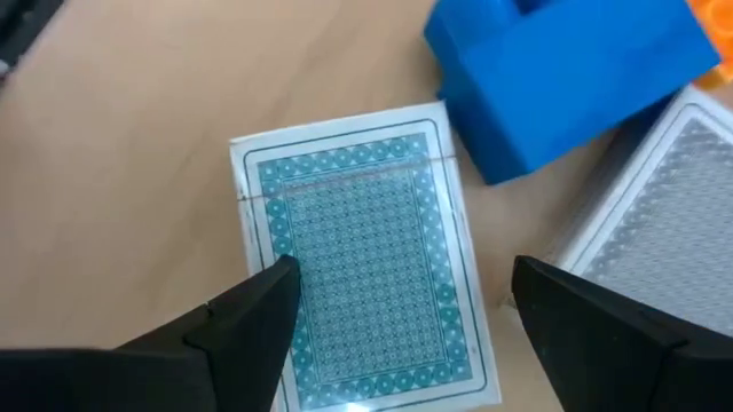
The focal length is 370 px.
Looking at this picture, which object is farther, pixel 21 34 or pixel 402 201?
pixel 21 34

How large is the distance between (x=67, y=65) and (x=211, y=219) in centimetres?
7.6

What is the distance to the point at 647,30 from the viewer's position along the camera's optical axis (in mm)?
100

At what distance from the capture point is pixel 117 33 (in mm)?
131

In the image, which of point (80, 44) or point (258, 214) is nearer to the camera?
point (258, 214)

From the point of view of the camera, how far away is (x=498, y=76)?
10.1 centimetres

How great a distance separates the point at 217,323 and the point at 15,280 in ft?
0.37

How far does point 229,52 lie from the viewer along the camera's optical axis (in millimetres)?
130

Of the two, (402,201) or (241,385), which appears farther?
(402,201)

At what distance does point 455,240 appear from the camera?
0.348ft

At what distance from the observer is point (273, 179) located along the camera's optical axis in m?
0.11

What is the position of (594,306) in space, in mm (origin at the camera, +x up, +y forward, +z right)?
(-19, 72, 44)

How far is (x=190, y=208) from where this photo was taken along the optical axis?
0.421ft

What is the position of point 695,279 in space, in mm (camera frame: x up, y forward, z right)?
(-23, 119, 106)

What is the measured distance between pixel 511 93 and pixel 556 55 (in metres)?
0.02

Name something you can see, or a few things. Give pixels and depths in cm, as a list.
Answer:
- teal-patterned card [367, 263]: 10.5 cm
- grey-patterned card [657, 218]: 11.9 cm
- blue brick [562, 69]: 10.0 cm

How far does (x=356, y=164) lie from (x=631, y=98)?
77mm

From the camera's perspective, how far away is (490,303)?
0.13 meters
